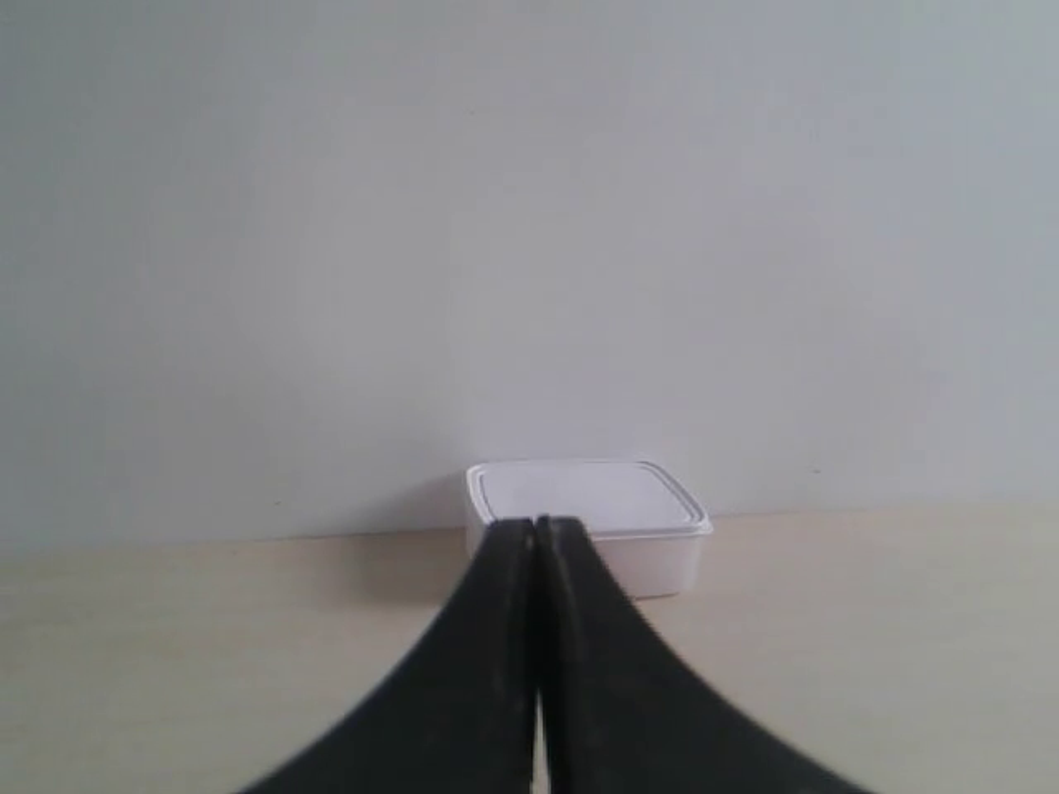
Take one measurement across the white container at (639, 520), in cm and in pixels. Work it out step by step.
Real size ≈ 19.6 cm
Edges: (465, 476), (700, 546)
Size in pixels = sqrt((700 - 465)^2 + (546 - 476)^2) = 245 px
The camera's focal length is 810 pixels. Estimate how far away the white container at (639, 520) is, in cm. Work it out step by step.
Distance = focal length * real size / size in pixels = 810 * 19.6 / 245 = 64.8 cm
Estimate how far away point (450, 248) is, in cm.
63.1
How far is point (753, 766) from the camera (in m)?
0.061
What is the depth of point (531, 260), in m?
0.649
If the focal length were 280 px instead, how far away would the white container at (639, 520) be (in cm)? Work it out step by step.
Distance = focal length * real size / size in pixels = 280 * 19.6 / 245 = 22.4 cm
